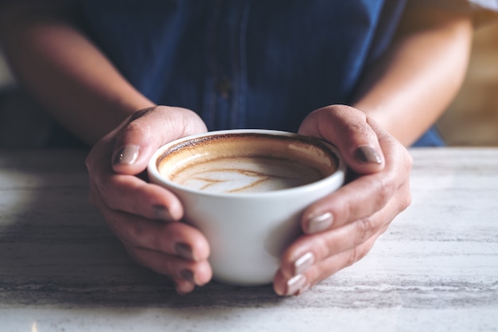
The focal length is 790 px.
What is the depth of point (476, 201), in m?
0.531
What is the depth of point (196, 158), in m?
0.462
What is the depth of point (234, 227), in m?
0.385
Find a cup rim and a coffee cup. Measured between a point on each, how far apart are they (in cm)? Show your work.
Cup rim: pixel (250, 194), depth: about 37.8 cm
Coffee cup: pixel (247, 193), depth: about 39.9 cm
Offset across the image: about 0.2 cm
Depth offset = 39.9 - 37.8 = 2.1 cm
Straight-line distance = sqrt(offset across the image^2 + depth offset^2) = sqrt(0.2^2 + 2.1^2) = 2.1 cm
